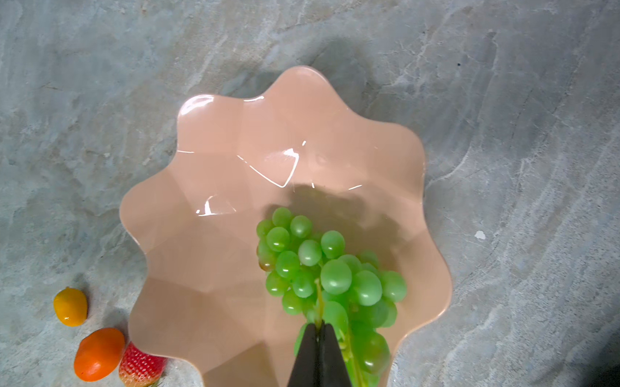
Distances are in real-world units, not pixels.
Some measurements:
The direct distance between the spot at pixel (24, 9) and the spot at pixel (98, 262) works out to 33 centimeters.
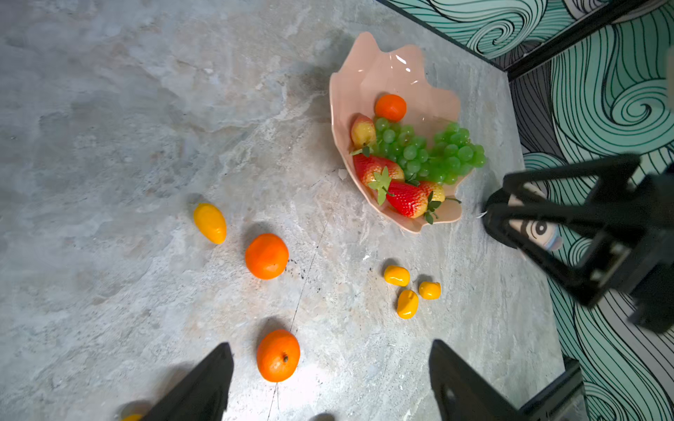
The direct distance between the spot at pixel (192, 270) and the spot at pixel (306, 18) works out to 35 centimeters.
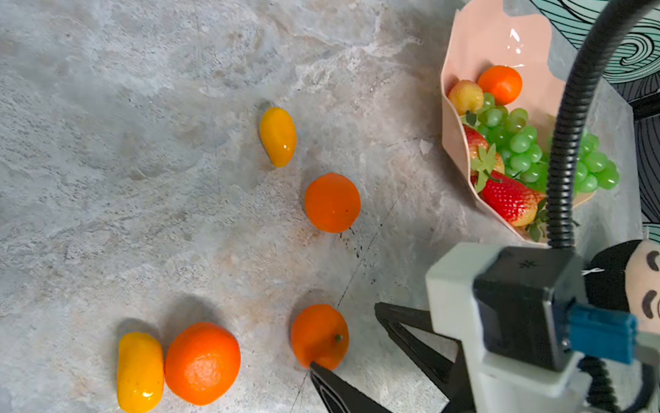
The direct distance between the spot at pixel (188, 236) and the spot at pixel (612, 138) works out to 73 centimeters.
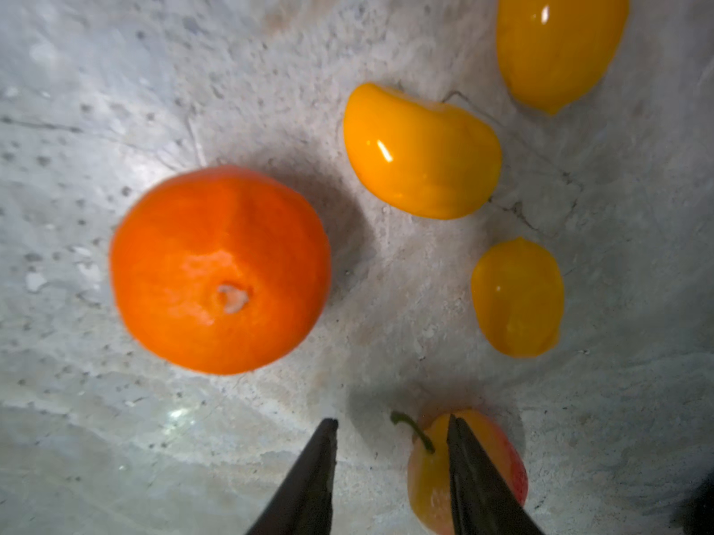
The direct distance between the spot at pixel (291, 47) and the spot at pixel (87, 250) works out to 7 centimeters.
